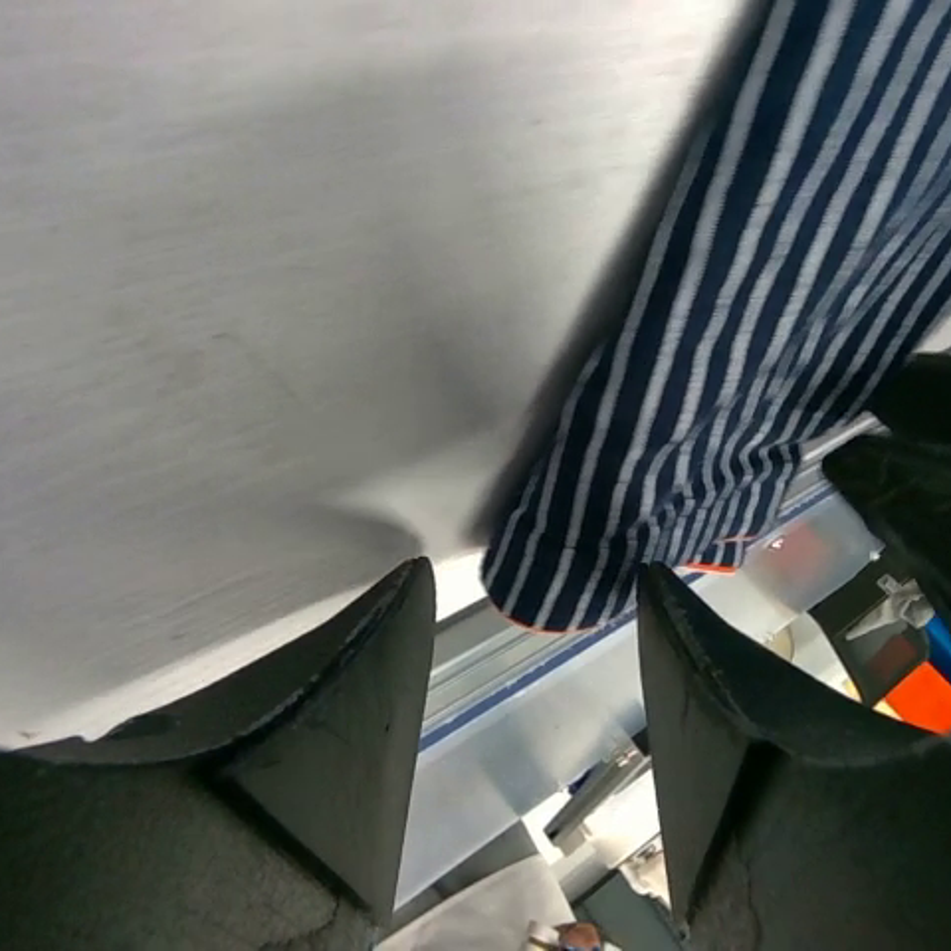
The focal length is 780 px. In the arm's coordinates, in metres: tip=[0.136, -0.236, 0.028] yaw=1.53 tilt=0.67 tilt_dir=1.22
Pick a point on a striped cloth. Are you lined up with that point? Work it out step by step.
Striped cloth: at (892, 137)
Going straight down, the gripper lands at: (526, 558)
Offset right in the picture ≈ 0.062 m
Offset up in the picture ≈ 0.069 m
Picture right, in the arm's axes = (cos(yaw), sin(yaw)) = (cos(1.53), sin(1.53)) = (0.041, 0.999)
Picture up, in the arm's axes = (-sin(yaw), cos(yaw)) = (-0.999, 0.041)
Move = offset right × picture right + offset up × picture up = 0.062 × (0.041, 0.999) + 0.069 × (-0.999, 0.041) = (-0.066, 0.065) m
Goal = tip + move = (0.136, -0.236) + (-0.066, 0.065) = (0.070, -0.171) m
Length of the move = √((-0.066)² + 0.065²) = 0.093 m
Lined up (within 0.02 m)? 0.093 ≥ 0.02, so no
